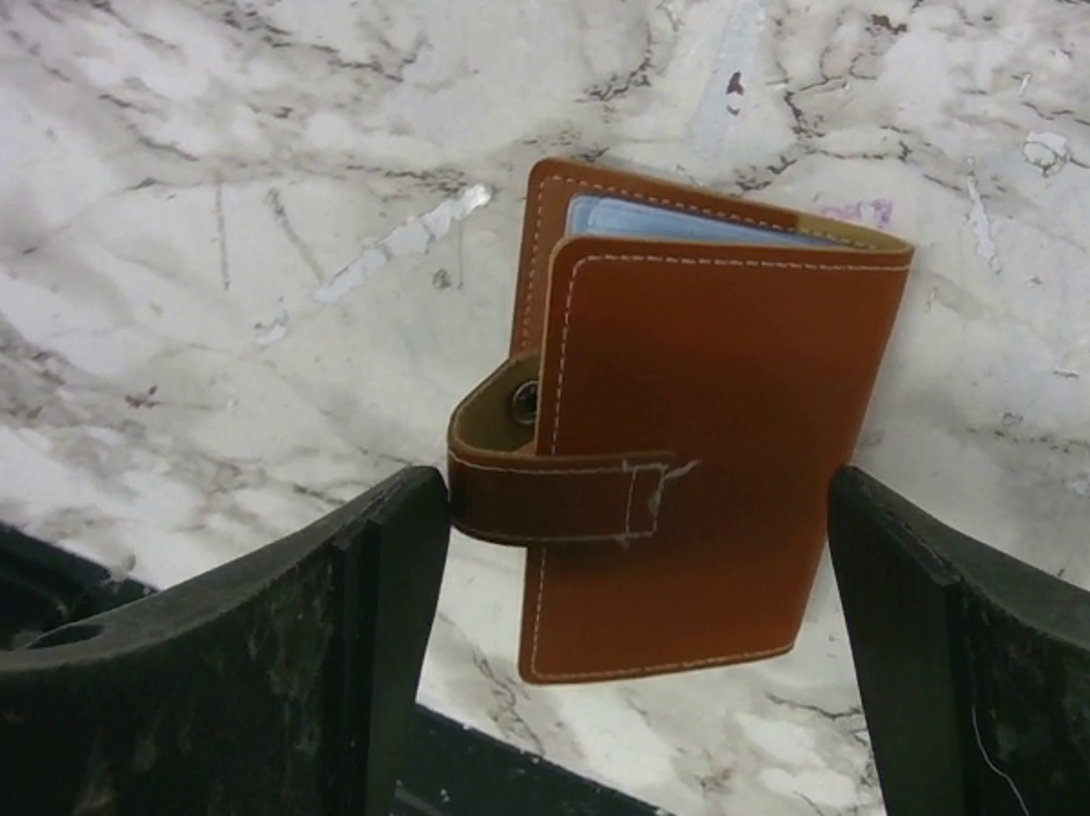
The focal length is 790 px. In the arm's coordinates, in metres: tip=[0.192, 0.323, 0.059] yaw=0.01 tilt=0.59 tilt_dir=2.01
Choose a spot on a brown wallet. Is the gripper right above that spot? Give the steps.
Brown wallet: pixel (655, 434)
Spot straight below the gripper: (636, 484)
Offset right in the image: about 0.002 m
Offset up in the image: about 0.008 m
Image right, in the arm's axes = (cos(yaw), sin(yaw)) = (cos(0.01), sin(0.01)) = (1.000, 0.010)
Image up, in the arm's axes = (-sin(yaw), cos(yaw)) = (-0.010, 1.000)
Move = offset right * image right + offset up * image up = 0.002 * (1.000, 0.010) + 0.008 * (-0.010, 1.000) = (0.002, 0.008) m
Goal = tip + move = (0.192, 0.323) + (0.002, 0.008) = (0.194, 0.331) m
Distance to move = sqrt(0.002^2 + 0.008^2) = 0.008 m
Lined up (within 0.02 m)? 0.008 < 0.02, so yes
